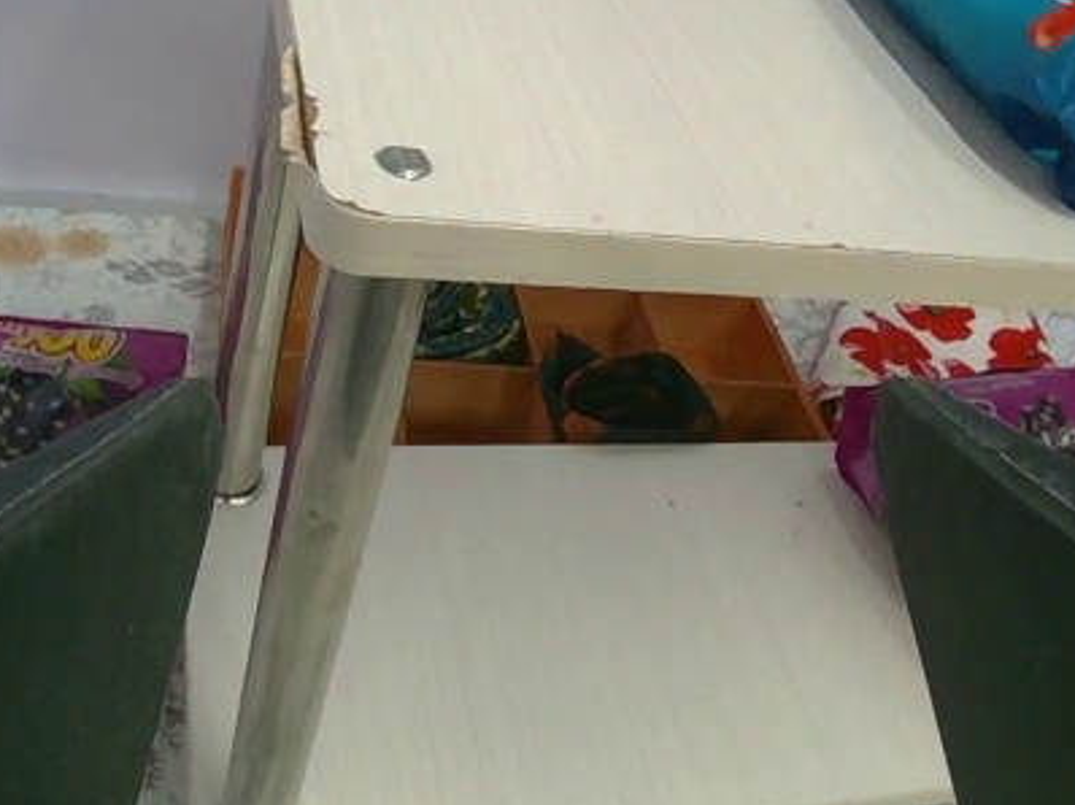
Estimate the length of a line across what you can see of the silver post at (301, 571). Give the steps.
Real span ≈ 2.3 cm
Opposite edges: (266, 564), (354, 582)
Span in the image = √((354 - 266)² + (582 - 564)²) = 90 px
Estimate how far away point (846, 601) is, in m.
0.561
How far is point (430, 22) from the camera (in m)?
0.297
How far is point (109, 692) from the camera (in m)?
0.110
